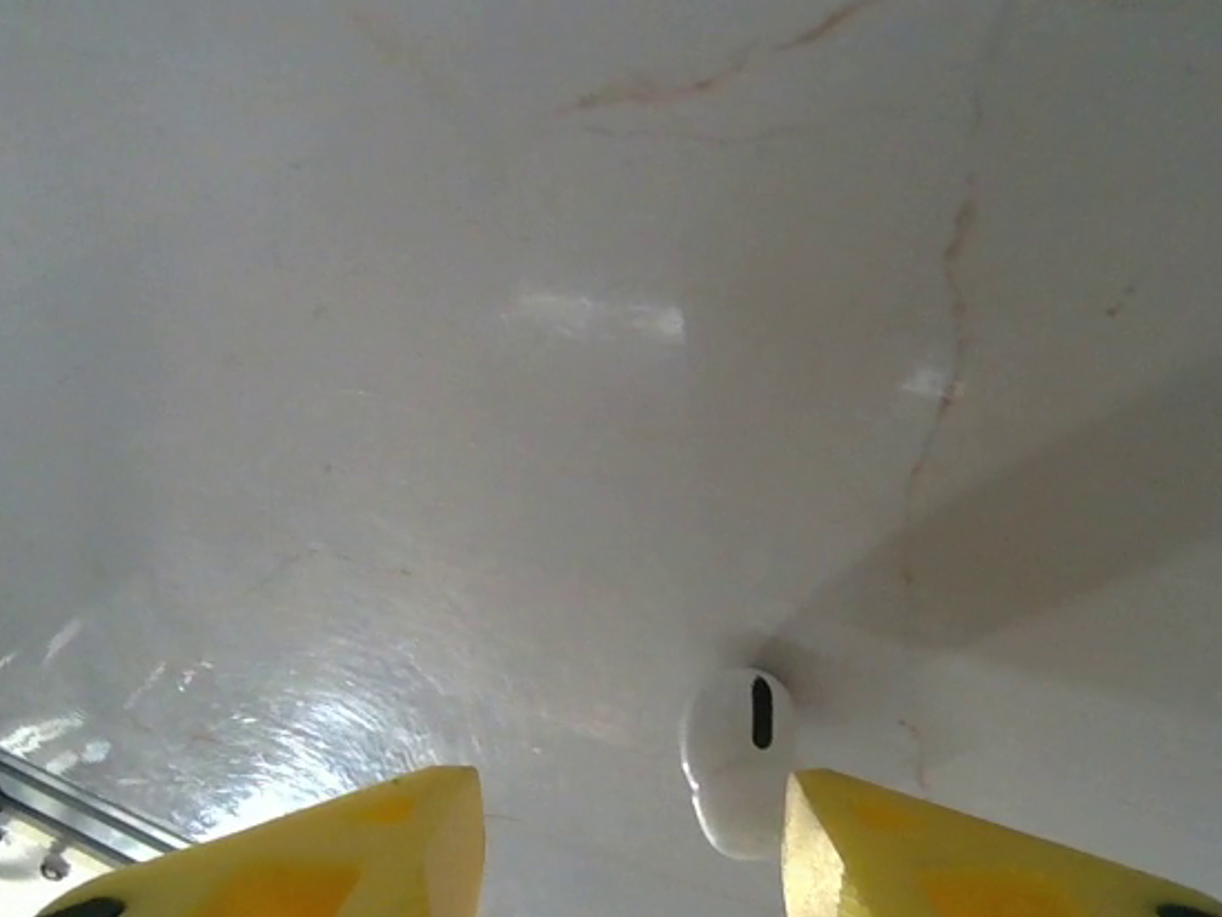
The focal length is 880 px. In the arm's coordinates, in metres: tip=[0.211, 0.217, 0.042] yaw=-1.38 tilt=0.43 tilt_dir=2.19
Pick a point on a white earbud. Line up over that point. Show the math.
White earbud: pixel (737, 731)
Where the gripper would land: (716, 636)
Error right in the image ≈ 0.006 m
Error up in the image ≈ -0.007 m
Image right, in the arm's axes = (cos(yaw), sin(yaw)) = (cos(-1.38), sin(-1.38)) = (0.190, -0.982)
Image up, in the arm's axes = (-sin(yaw), cos(yaw)) = (0.982, 0.190)
Move = error right × image right + error up × image up = 0.006 × (0.190, -0.982) + (-0.007) × (0.982, 0.190) = (-0.006, -0.007) m
Goal = tip + move = (0.211, 0.217) + (-0.006, -0.007) = (0.205, 0.210) m
Length of the move = √((-0.006)² + (-0.007)²) = 0.009 m
Lined up to begin with (within 0.02 m)? 0.009 < 0.02, so yes
